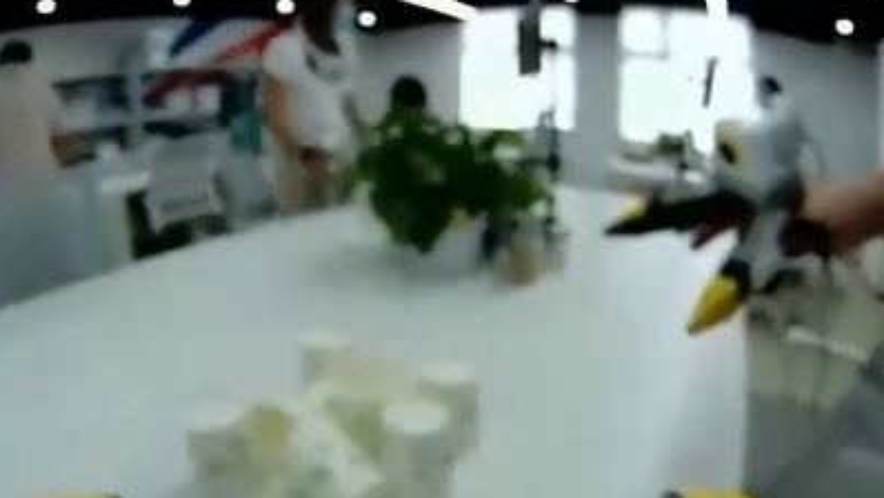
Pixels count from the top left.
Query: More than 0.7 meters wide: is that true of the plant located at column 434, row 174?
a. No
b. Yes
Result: a. No
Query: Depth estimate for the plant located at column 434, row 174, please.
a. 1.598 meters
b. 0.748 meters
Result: b. 0.748 meters
